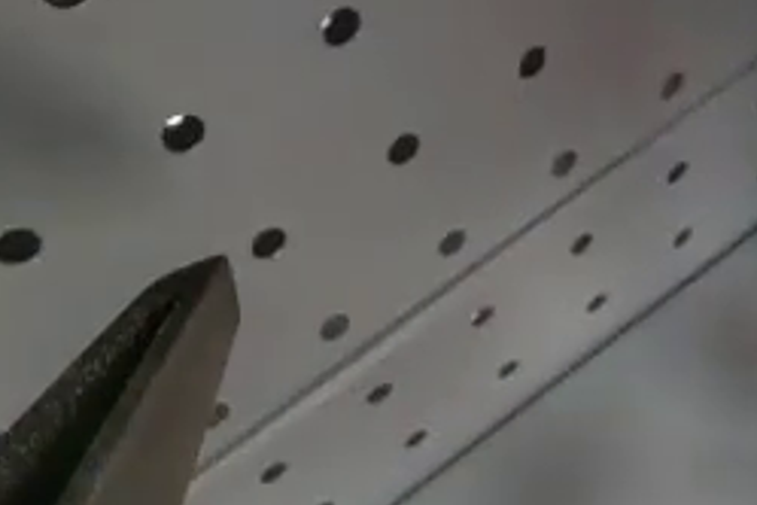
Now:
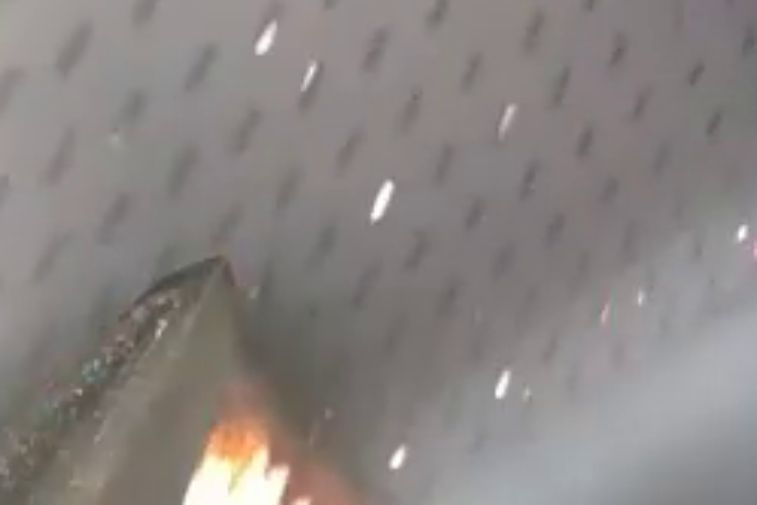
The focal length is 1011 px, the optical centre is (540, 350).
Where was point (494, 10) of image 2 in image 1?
out of view
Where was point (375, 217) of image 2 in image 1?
out of view
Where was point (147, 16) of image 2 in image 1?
out of view
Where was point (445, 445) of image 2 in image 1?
out of view
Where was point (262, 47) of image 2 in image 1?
out of view
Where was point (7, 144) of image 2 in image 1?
out of view
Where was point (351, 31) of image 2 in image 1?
out of view
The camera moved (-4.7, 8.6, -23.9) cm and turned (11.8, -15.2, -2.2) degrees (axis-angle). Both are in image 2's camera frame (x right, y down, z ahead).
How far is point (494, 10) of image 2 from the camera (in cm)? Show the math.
Same point in image 1: out of view, so can't triangulate
Depth by eye ≈ 34.0 cm
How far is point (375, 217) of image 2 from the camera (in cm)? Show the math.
Same point in image 1: out of view, so can't triangulate
Depth by eye ≈ 36.3 cm
